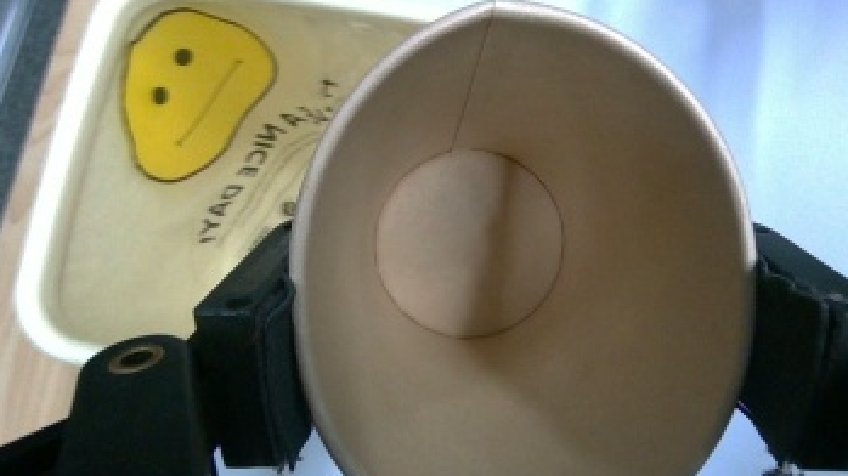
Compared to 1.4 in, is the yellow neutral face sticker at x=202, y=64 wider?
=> yes
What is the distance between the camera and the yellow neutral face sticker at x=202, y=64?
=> Estimated at 9.7 in.
